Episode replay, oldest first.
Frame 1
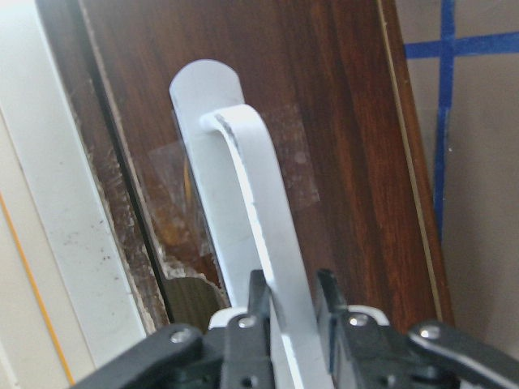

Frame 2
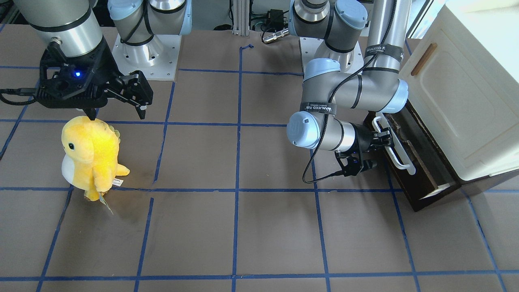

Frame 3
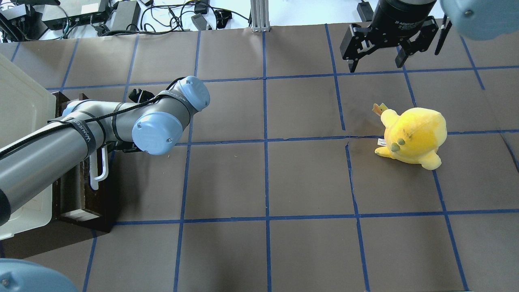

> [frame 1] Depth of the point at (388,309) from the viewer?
25.7 centimeters
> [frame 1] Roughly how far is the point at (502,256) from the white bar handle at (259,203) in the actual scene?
18.7 centimeters
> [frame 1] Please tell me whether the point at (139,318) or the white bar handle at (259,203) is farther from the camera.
The point at (139,318)
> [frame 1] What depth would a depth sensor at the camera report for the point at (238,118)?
13.6 centimeters
